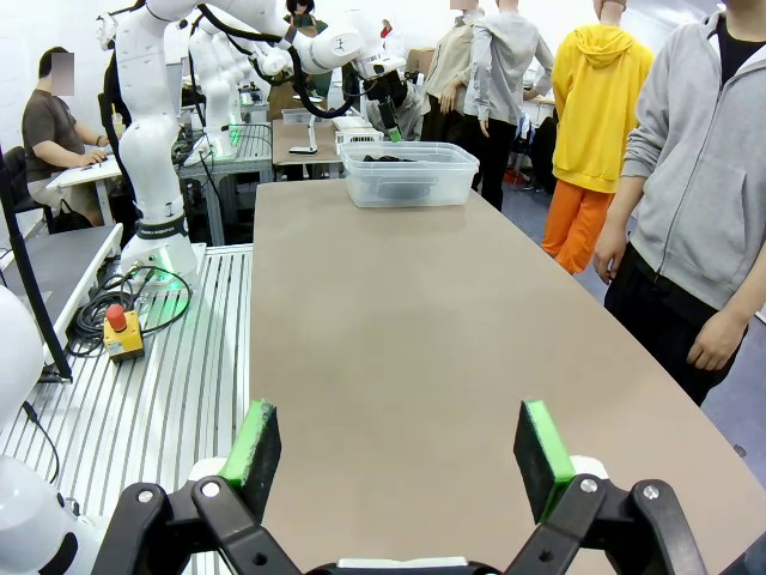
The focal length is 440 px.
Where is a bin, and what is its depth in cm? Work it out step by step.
Pixel: (409, 174)
Endpoints: (344, 176), (476, 172)
Apparent size = sqrt((476 - 344)^2 + (176 - 172)^2) = 132 px
Real size: about 31.4 cm
Depth = focal length * real size / apparent size = 440 * 31.4 / 132 = 104.7 cm
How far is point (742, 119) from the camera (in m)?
0.542
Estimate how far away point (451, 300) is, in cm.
71.0
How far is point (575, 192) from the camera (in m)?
1.872
